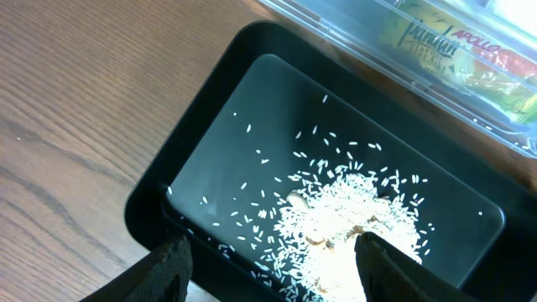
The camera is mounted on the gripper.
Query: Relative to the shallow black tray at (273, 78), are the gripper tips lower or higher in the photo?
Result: lower
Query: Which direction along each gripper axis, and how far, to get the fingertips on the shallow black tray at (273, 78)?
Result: right 0.3 cm; up 2.7 cm; forward 16.1 cm
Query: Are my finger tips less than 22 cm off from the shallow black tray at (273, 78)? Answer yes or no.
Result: yes
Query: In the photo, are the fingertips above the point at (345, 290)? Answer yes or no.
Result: yes
